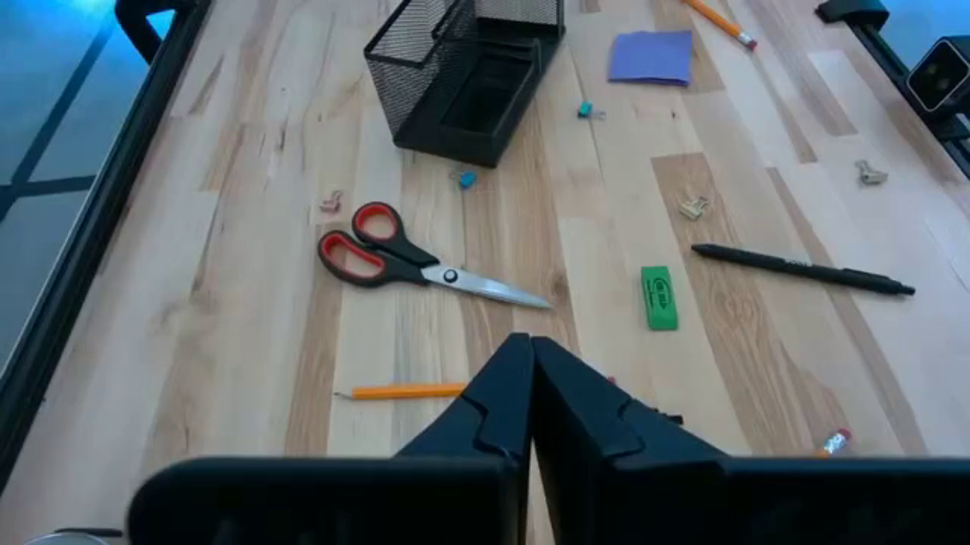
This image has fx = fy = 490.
If the green eraser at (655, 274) is struck on the side facing away from the scissors, which way does it get knocked from the camera's view, right or left? Answer: Left.
If the image were cropped to keep only x < width / 2, would the green eraser be cut out? Answer: Yes.
If the gripper moved sideways into the scissors, which side of the gripper, right or left, would lead into the contact, as the camera sees it? Answer: Left.
